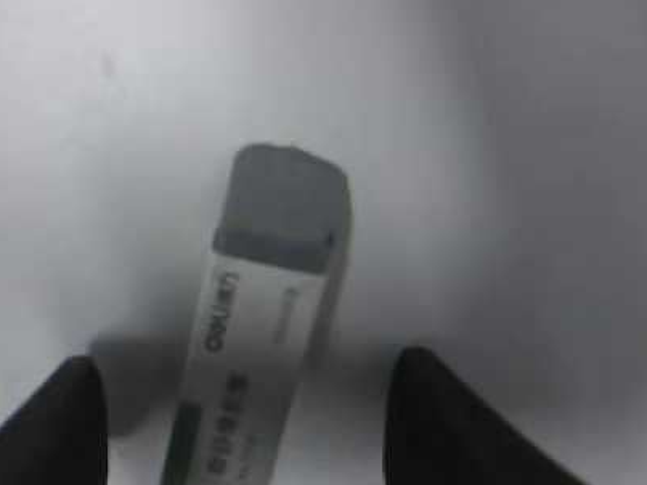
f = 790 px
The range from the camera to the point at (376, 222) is 113 mm.
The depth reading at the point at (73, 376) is 106 mm.
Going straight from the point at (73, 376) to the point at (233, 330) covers 23 mm.
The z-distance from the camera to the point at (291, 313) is 107 mm.
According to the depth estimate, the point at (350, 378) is 123 mm from the camera.
